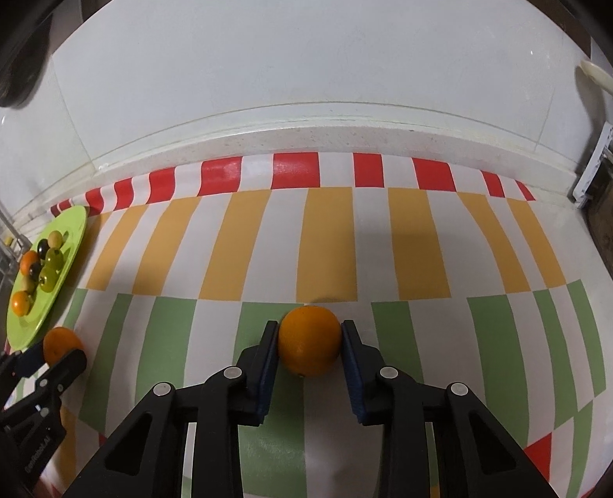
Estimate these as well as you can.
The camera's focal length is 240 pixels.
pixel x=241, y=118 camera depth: 20 cm
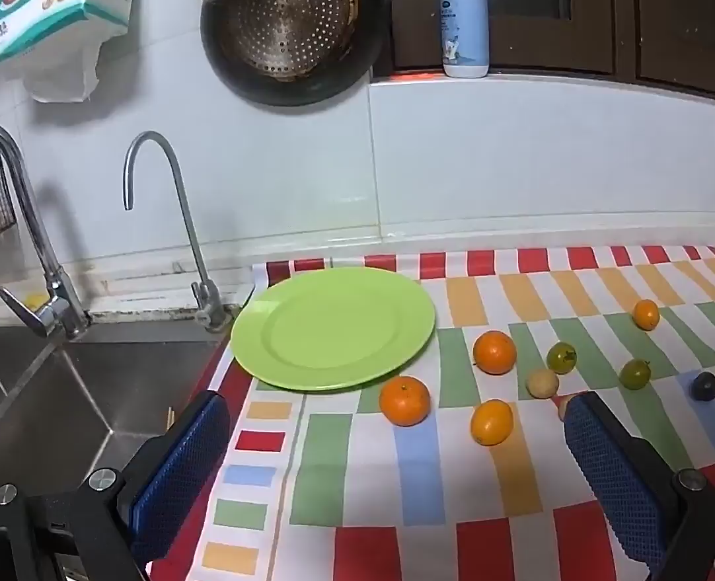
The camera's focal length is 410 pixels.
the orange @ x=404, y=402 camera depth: 30 cm
